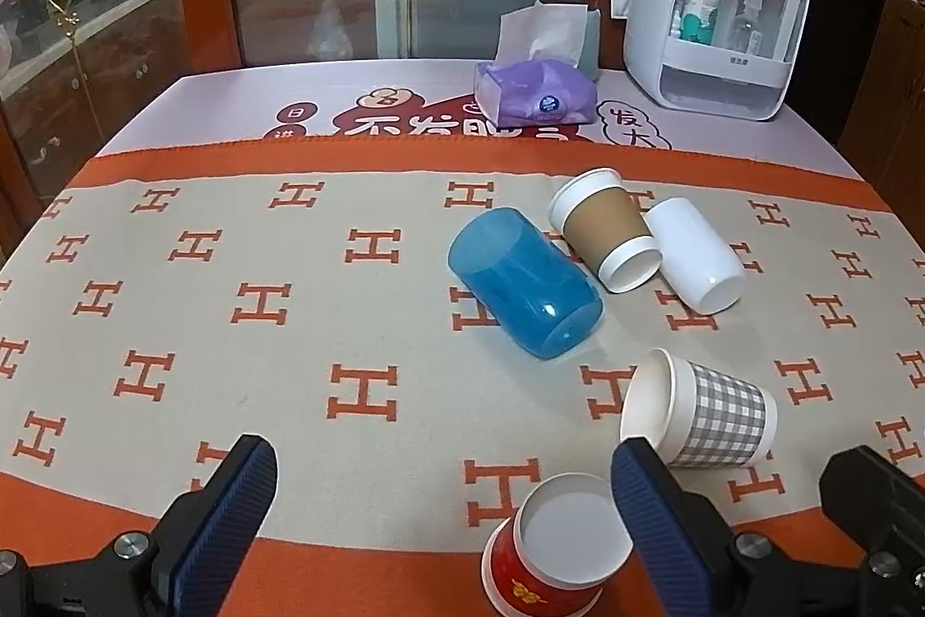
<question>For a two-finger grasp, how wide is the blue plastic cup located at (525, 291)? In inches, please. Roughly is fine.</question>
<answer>Best guess: 3 inches.</answer>
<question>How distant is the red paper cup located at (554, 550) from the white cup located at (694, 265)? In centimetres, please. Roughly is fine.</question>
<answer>That's roughly 27 centimetres.</answer>
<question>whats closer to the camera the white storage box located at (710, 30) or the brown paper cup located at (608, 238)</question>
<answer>The brown paper cup is in front.</answer>
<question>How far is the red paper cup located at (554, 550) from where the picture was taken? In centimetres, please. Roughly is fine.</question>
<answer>Maybe 20 centimetres.</answer>
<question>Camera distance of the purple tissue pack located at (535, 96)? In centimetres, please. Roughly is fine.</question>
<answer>Maybe 58 centimetres.</answer>
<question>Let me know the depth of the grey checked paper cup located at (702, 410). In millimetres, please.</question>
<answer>I'd estimate 257 millimetres.</answer>
